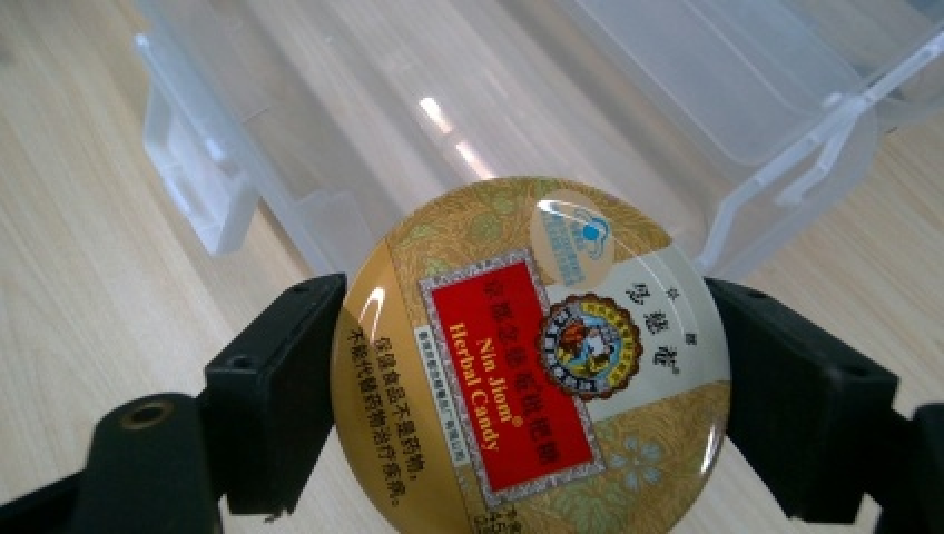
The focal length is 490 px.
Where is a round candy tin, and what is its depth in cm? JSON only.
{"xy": [533, 377], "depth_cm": 7.8}
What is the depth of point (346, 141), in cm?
27.3
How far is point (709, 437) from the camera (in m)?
0.077
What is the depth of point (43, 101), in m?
0.272
